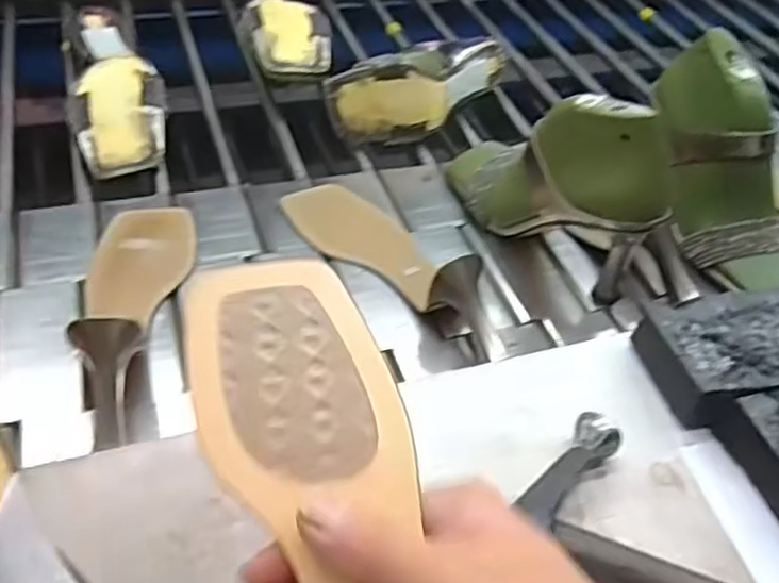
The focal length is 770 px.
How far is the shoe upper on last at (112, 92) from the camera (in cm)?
73.2
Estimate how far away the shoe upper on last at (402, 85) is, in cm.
79.0
